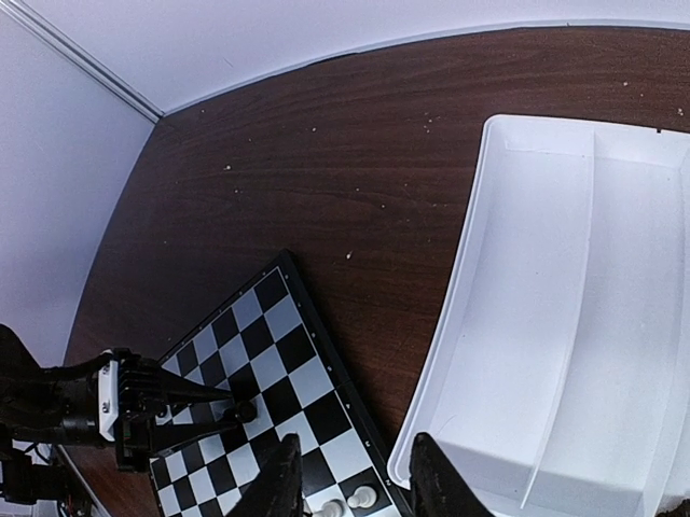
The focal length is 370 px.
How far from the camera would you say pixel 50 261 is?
558 millimetres

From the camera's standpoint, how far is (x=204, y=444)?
0.969 feet

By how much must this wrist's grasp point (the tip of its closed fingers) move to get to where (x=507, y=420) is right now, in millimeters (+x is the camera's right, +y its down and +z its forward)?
(101, 53, 115)

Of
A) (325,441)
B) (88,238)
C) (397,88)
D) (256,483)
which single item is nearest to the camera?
(256,483)

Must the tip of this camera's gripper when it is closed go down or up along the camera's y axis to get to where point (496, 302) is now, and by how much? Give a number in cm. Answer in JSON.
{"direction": "up", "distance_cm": 2.2}

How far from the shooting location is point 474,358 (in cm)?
23.4

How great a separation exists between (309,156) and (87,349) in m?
0.50

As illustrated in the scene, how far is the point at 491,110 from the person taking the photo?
1.007 feet

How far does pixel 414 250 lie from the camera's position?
292 millimetres

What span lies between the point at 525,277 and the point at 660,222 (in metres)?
0.12

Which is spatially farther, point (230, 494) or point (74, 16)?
point (74, 16)

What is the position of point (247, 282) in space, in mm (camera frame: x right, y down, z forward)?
(-99, 26, 343)

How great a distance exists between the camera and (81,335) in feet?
1.75

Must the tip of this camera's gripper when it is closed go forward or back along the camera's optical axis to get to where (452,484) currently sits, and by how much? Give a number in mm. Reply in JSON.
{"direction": "back", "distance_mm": 27}

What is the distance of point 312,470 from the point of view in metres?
0.24

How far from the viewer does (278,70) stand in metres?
0.53

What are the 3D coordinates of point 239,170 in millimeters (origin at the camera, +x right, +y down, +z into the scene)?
(-144, -110, 453)

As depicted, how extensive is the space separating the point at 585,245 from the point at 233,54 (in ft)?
1.90

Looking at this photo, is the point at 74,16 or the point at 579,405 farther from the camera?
the point at 74,16

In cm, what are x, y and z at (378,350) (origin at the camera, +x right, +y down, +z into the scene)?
(2.2, 7.3, 27.4)

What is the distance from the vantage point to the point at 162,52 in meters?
0.54

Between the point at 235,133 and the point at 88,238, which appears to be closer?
the point at 235,133

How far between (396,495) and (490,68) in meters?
0.39

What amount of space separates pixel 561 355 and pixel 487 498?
0.338ft

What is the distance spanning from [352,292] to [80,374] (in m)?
0.24

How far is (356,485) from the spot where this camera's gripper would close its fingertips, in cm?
16.8

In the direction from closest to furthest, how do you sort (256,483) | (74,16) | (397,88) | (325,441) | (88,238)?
(256,483) < (325,441) < (397,88) < (74,16) < (88,238)
